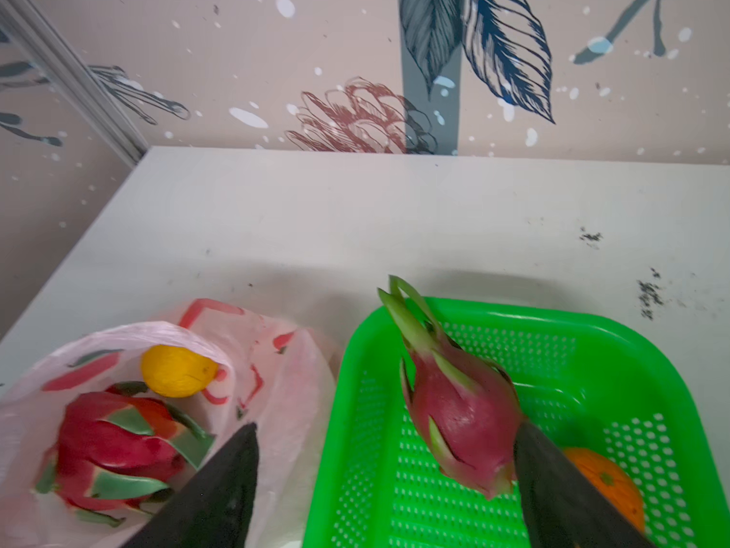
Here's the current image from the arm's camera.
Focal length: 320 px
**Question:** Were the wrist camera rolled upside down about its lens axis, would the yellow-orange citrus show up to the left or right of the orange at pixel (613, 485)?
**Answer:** right

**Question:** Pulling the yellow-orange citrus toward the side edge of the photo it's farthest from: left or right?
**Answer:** right

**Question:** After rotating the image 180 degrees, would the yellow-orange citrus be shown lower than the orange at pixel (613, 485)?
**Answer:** yes

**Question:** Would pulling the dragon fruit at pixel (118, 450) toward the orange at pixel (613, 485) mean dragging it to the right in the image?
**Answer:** yes

